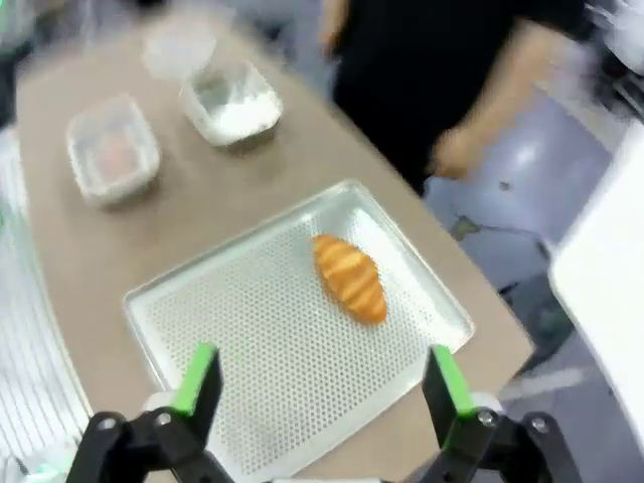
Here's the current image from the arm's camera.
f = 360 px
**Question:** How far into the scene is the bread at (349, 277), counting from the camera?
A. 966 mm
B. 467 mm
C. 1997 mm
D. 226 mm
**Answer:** B

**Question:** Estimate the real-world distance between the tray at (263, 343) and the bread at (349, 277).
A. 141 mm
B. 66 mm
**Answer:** A

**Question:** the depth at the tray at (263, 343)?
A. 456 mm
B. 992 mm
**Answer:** A

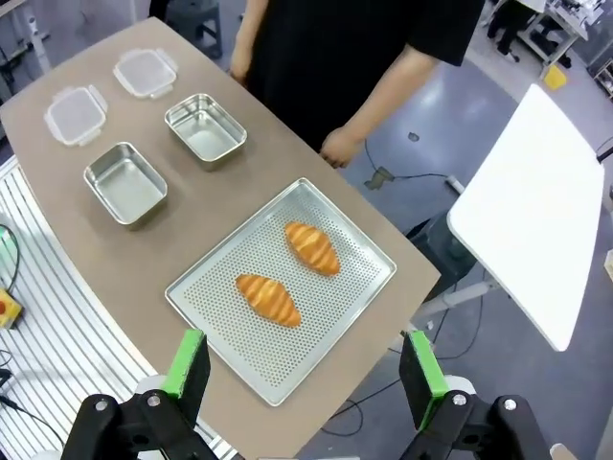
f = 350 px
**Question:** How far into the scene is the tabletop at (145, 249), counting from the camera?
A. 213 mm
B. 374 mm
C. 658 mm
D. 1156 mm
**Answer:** C

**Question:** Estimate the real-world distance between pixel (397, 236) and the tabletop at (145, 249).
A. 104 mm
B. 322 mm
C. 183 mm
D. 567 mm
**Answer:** D

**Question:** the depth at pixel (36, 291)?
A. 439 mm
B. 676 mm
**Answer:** B

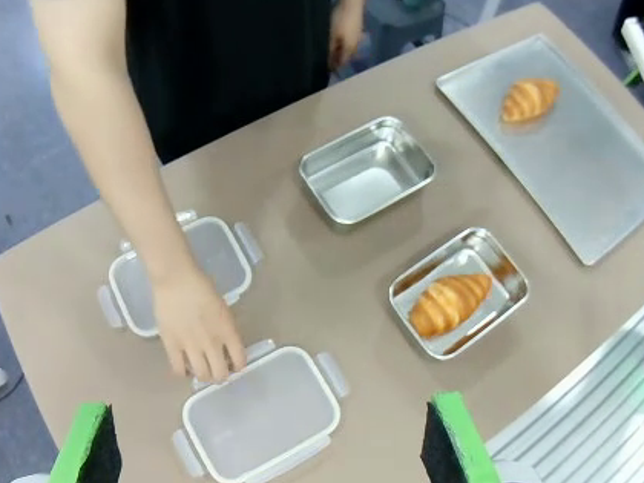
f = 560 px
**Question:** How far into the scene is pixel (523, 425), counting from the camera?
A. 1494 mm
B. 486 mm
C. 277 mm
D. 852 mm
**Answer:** D

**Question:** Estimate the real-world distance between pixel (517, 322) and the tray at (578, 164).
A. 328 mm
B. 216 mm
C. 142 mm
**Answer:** A

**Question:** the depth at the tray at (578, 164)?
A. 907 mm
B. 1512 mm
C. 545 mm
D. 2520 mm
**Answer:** A

